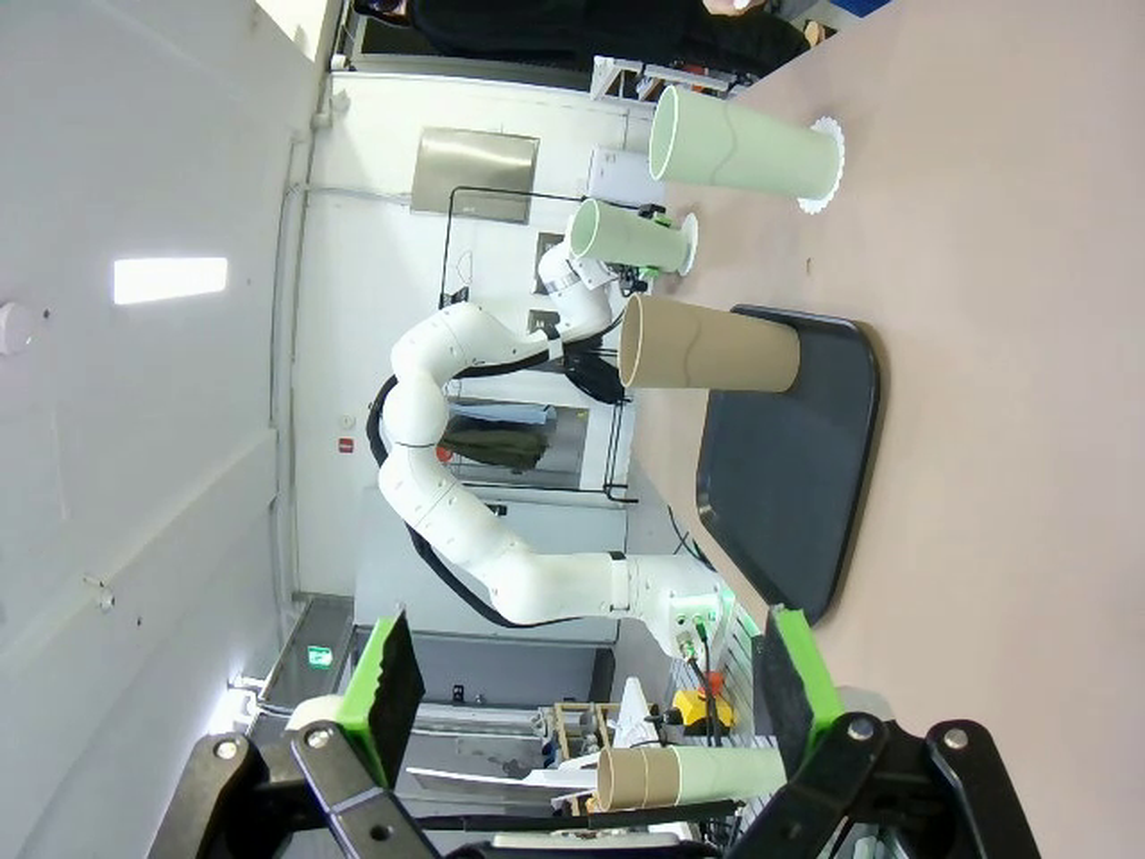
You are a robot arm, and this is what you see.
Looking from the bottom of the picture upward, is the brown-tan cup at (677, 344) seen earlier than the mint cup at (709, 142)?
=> yes
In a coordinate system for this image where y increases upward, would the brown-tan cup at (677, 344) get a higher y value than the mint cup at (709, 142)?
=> no
